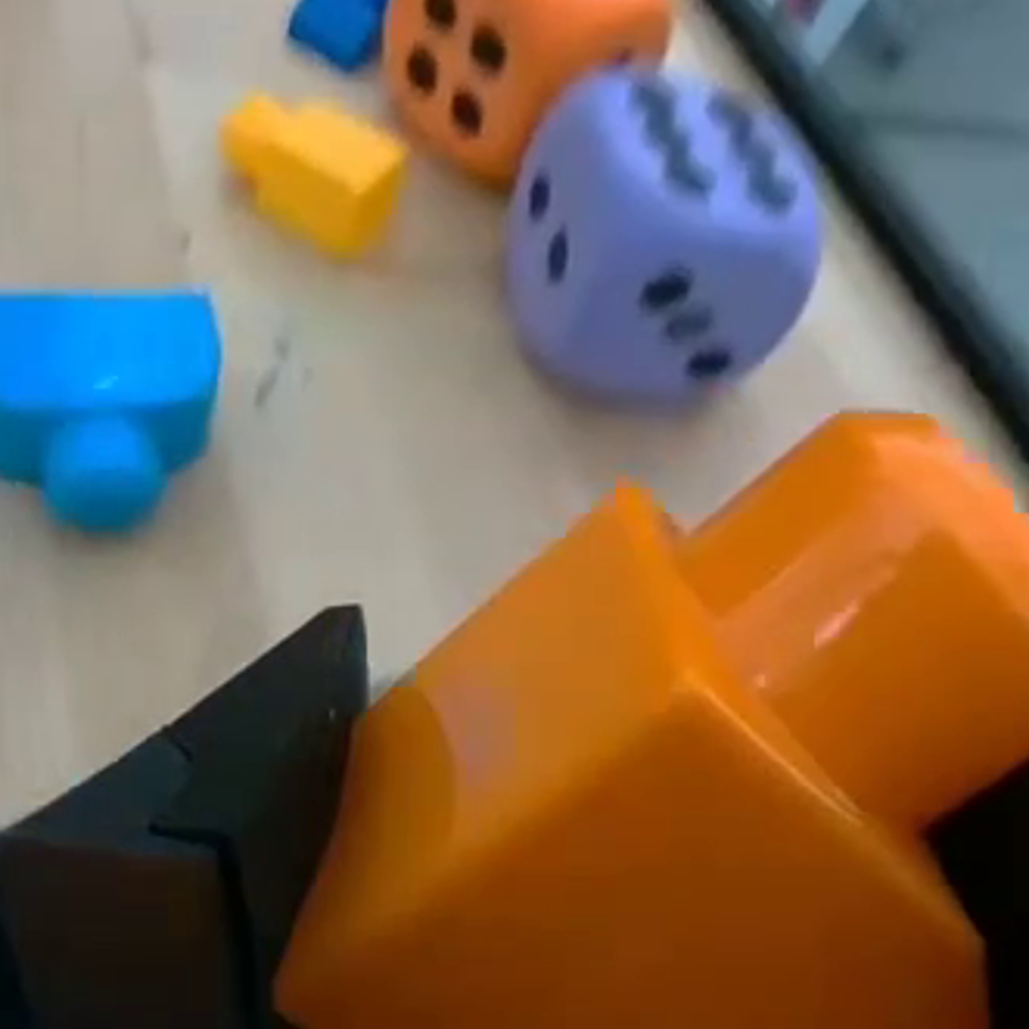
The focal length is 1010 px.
(1) In terms of the image's left and right, which way does the small dark-blue block at (337,7) go to reach the orange block at (719,756)?
Solution: right
(2) is the small yellow block at (312,169) narrow enough for a gripper opening of 0.02m?
Solution: no
(3) Which way along the image's horizontal axis does the small yellow block at (312,169) need to go to meet the orange block at (719,756)? Reply with left or right.
Solution: right
(4) If someone dragged the small dark-blue block at (337,7) to the orange block at (719,756), would that drag bring the object closer to the camera or farther from it?
Solution: closer
(5) The orange block at (719,756) stays put; to reach it, must the small yellow block at (312,169) move farther from the camera or closer to it?
Solution: closer
(6) Moving the orange block at (719,756) toward the small yellow block at (312,169): up or down, as seen in the picture?
Solution: up
